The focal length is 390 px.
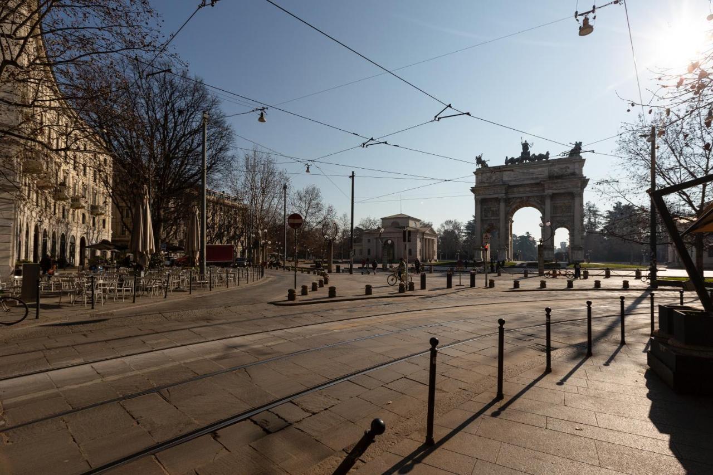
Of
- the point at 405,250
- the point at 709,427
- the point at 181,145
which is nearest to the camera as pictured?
the point at 709,427

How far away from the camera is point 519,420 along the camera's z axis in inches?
158

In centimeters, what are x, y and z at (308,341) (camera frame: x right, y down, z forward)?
(-90, 196, 726)

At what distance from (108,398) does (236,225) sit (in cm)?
5463

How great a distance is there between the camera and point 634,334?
904 cm

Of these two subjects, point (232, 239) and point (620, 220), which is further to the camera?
point (232, 239)

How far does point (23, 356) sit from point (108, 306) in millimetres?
5138

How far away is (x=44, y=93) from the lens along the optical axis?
968 cm

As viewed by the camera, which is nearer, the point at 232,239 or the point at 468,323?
the point at 468,323

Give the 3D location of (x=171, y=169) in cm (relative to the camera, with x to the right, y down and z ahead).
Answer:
(-1203, -443, 2512)

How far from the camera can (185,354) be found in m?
6.19

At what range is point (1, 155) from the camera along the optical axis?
10062mm

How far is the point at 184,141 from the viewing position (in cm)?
2491

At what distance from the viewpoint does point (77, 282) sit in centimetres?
1184

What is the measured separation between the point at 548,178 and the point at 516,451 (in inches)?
2689

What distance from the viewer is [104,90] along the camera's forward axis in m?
9.02

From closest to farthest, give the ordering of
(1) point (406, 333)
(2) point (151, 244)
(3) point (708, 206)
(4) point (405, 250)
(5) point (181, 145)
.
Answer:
(3) point (708, 206)
(1) point (406, 333)
(2) point (151, 244)
(4) point (405, 250)
(5) point (181, 145)

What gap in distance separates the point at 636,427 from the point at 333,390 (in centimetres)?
327

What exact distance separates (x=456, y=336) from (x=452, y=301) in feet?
21.6

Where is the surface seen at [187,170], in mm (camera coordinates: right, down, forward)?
(-11234, -4442, 25625)

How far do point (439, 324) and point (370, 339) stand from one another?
249cm

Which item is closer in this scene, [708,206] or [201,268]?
[708,206]

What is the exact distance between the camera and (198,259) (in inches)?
788
